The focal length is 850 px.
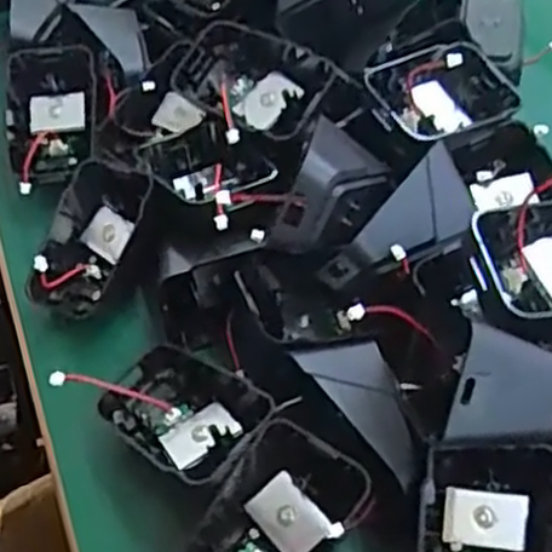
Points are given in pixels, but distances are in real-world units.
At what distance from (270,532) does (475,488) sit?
0.239 ft

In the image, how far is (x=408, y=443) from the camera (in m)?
0.300

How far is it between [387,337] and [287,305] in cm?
4.5

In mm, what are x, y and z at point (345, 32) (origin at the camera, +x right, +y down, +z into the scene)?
(34, -121, 429)

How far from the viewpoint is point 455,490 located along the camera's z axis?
0.293 meters

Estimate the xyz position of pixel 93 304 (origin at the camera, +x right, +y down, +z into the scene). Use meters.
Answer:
(-0.079, 0.012, 0.366)

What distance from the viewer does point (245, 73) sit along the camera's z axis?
0.394 metres

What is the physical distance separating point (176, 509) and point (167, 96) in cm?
20.3

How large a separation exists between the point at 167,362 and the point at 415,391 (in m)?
0.098

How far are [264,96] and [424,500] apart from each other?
19.5 cm

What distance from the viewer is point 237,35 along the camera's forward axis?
389mm

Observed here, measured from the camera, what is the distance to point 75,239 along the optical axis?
1.259ft

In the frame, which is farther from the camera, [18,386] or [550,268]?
[18,386]

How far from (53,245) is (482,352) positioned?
0.684 feet

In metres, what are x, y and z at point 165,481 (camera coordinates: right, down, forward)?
(-0.044, 0.082, 0.335)

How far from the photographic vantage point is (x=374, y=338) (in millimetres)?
329

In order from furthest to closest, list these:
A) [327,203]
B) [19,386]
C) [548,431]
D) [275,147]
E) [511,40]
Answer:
[19,386] > [511,40] > [275,147] > [327,203] > [548,431]

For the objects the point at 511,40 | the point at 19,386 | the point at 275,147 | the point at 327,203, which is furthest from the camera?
the point at 19,386

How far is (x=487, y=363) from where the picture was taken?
0.848ft

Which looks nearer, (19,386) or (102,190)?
(102,190)

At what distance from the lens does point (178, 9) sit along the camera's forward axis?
0.445 meters

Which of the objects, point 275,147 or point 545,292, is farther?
point 275,147

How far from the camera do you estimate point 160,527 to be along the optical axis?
0.331 m
